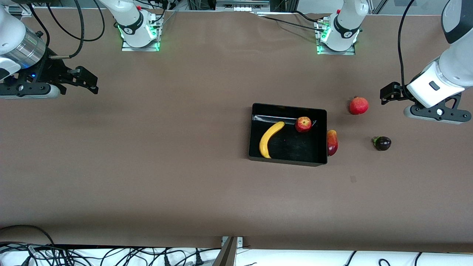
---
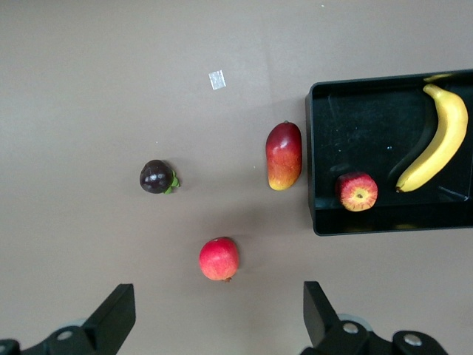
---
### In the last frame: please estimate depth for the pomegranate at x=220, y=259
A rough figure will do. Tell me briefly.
529 millimetres, roughly.

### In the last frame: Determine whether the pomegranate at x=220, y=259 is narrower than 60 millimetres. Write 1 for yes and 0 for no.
0

